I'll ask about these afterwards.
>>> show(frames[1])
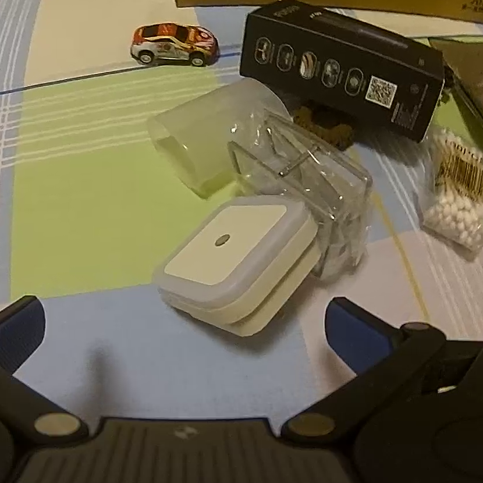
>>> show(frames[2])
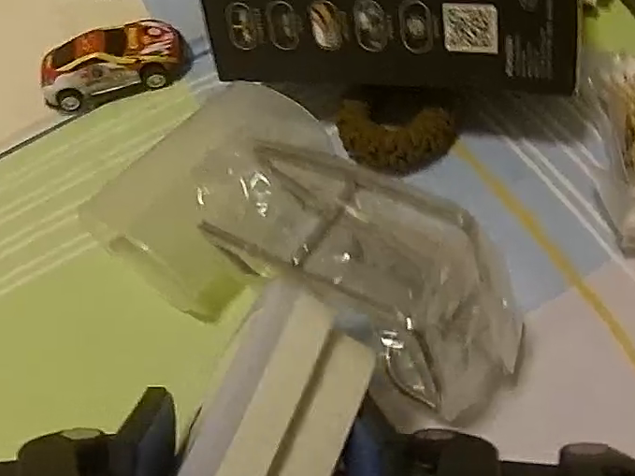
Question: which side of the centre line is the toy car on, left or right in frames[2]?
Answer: Left.

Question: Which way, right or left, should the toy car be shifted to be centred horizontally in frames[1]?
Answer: Right.

